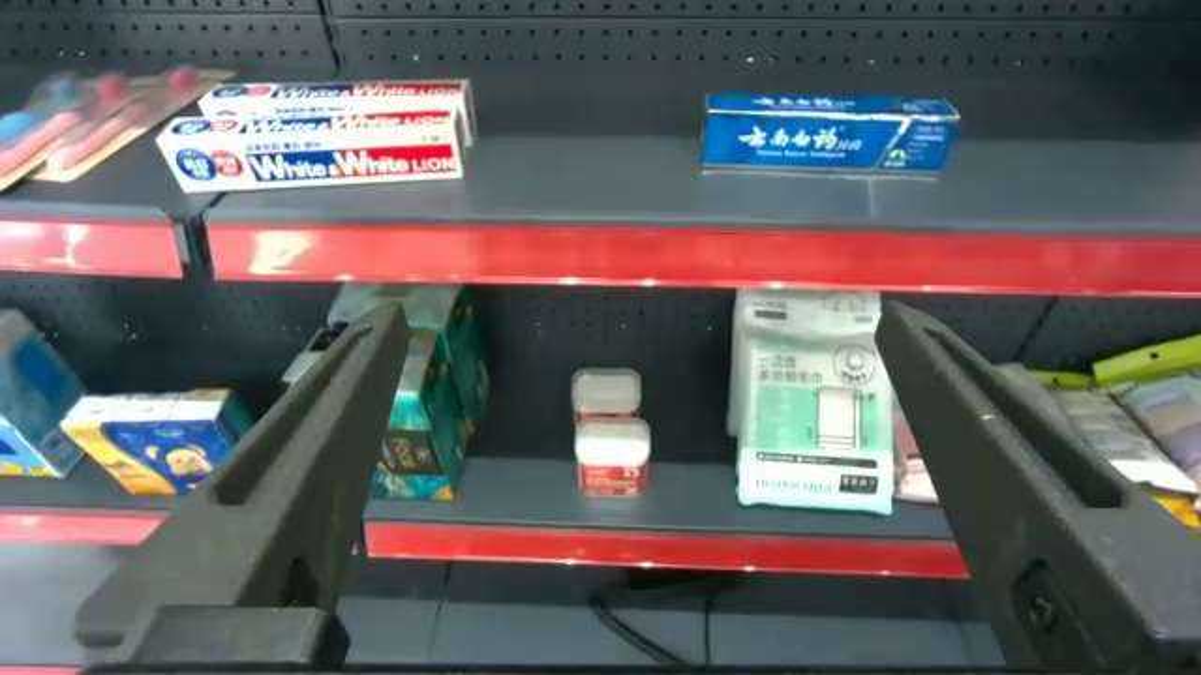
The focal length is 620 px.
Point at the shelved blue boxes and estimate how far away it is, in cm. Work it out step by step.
Pixel: (832, 135)
Edges: (702, 129), (952, 139)
Span in pixels = √((952 − 702)² + (139 − 129)²) = 250 px
Physical span ≈ 18.0 cm
Distance = focal length × physical span / span in pixels = 620 × 18.0 / 250 = 44.6 cm
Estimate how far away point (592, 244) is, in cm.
42.0
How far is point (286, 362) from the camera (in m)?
0.897
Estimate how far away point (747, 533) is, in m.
0.694
